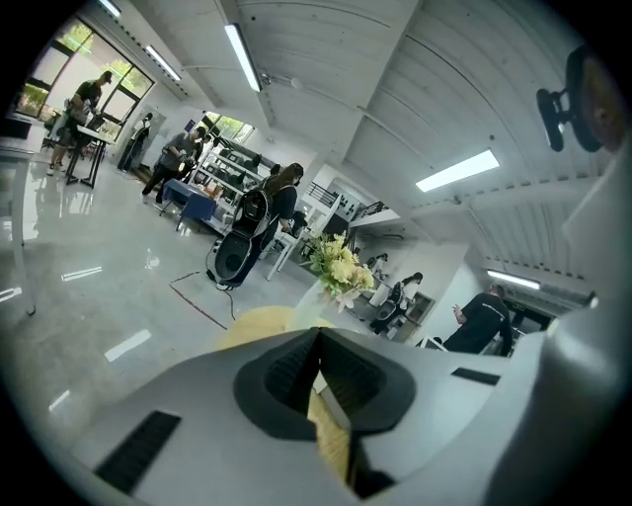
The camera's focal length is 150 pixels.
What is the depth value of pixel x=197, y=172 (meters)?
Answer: Approximately 2.413 m
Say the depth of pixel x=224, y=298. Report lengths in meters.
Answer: Approximately 1.354 m
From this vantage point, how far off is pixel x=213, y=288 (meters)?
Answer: Approximately 1.386 m
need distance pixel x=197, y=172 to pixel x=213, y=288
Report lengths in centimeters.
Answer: Approximately 271.3 cm
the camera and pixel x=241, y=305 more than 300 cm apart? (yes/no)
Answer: No
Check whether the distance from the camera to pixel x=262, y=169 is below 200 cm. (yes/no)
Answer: No
